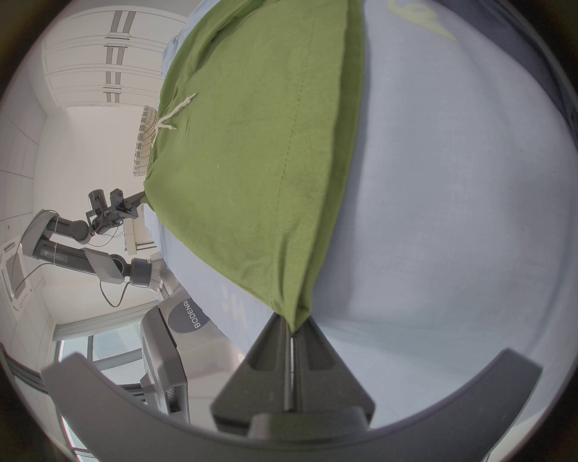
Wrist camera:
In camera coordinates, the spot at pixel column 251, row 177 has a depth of 9.3 cm.
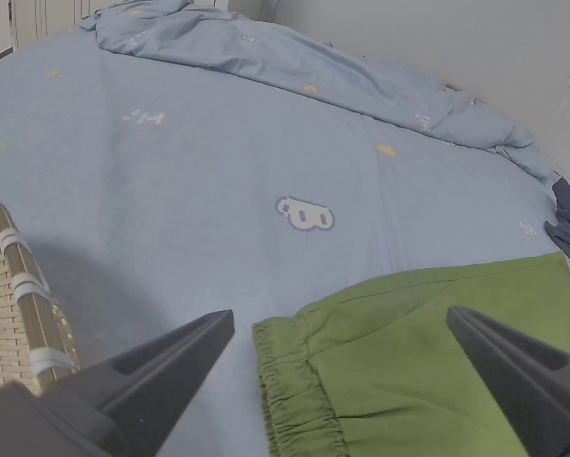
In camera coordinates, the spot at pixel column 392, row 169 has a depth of 28.6 cm.
